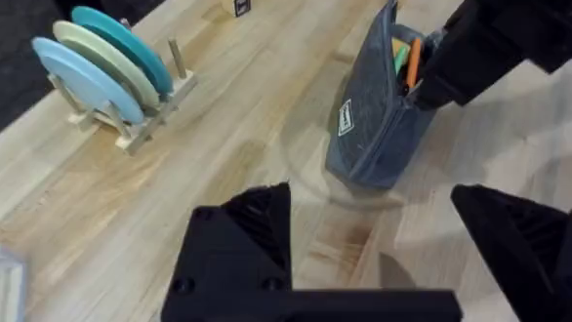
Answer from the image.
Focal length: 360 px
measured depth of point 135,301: 30.7 centimetres
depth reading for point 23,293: 30.6 centimetres
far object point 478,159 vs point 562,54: point 478,159
